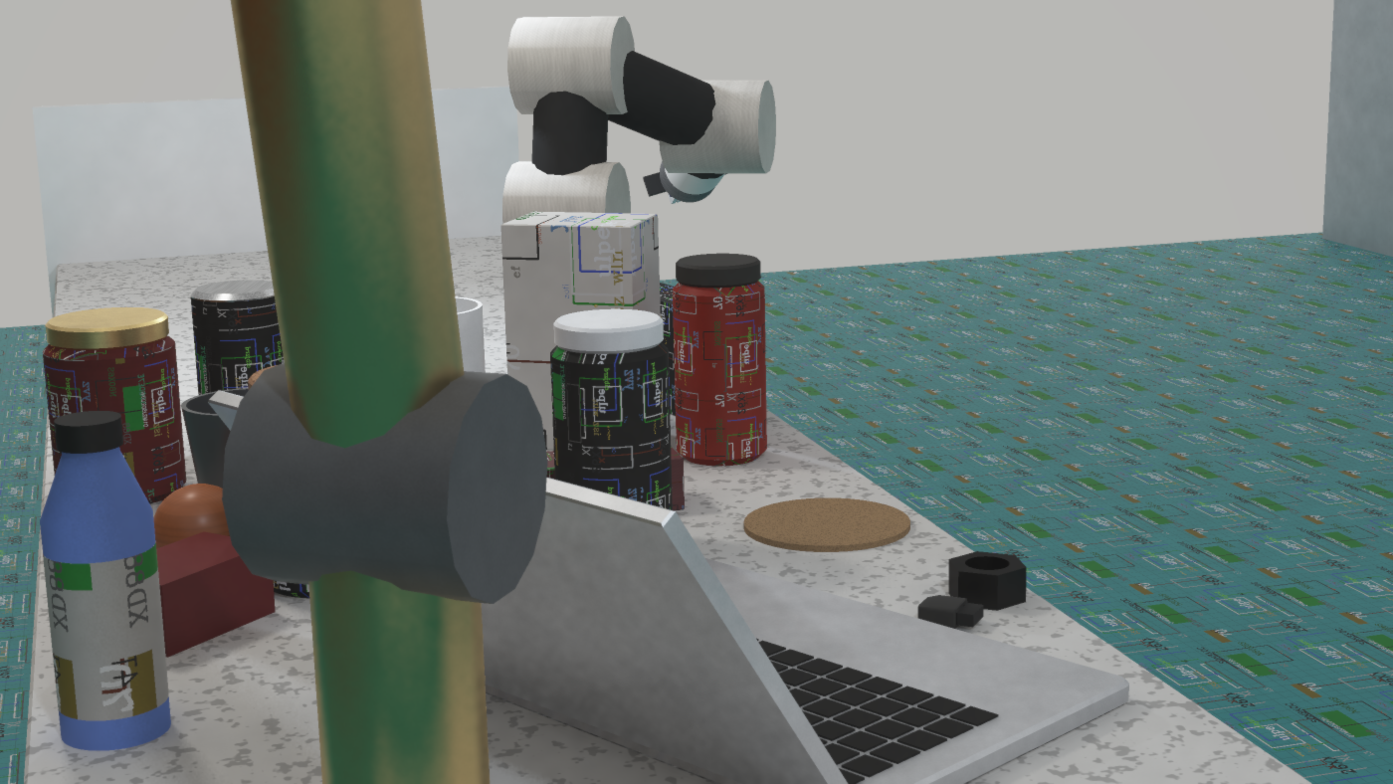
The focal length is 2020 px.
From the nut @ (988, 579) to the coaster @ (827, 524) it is 17.3 centimetres.
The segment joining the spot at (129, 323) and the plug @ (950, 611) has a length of 58.9 centimetres.
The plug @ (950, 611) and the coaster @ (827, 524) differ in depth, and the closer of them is the plug.
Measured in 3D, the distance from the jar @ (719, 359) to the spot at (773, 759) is 58.8 centimetres.
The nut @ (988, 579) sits 110.9 centimetres from the camera.
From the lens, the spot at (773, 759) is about 83.5 centimetres away.
